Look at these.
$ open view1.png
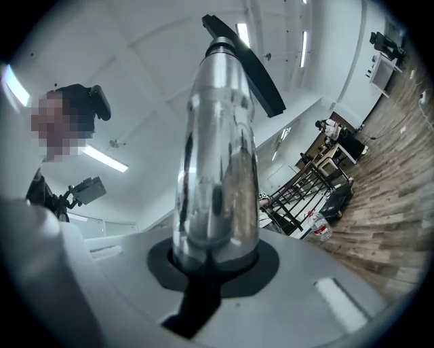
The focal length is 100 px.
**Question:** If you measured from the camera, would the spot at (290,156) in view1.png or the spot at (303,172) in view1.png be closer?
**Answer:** The spot at (303,172) in view1.png.

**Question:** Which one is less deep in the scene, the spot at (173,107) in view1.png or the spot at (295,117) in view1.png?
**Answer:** The spot at (173,107) in view1.png.

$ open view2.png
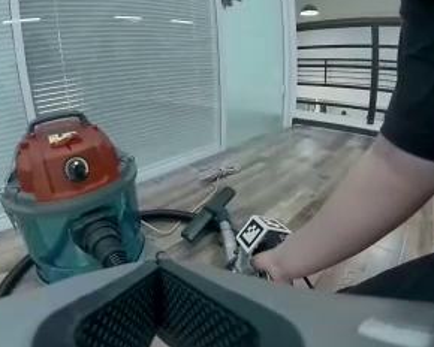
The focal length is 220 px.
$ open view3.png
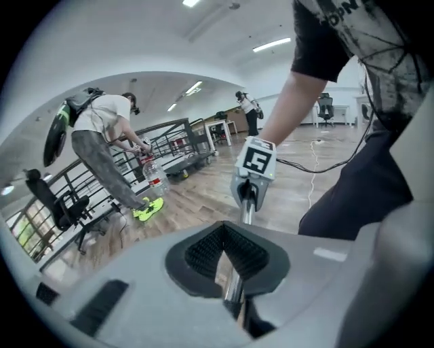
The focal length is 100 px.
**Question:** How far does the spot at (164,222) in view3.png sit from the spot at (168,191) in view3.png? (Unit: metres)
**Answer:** 0.58m.

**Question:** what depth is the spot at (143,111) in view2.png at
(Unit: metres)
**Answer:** 1.08m.

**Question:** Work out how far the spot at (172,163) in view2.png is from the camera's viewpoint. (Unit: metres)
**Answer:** 1.28m.

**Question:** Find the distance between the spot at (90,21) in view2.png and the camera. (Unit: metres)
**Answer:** 0.72m.

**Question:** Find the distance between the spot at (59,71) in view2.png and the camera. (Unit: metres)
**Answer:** 0.69m.

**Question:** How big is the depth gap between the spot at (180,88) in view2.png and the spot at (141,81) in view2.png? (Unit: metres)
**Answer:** 0.20m.

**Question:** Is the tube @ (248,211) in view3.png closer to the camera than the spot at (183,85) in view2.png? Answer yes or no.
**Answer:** Yes.

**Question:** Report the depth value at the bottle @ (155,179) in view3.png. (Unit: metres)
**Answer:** 1.12m.

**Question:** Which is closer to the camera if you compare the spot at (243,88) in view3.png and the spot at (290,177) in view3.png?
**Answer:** The spot at (290,177) in view3.png.

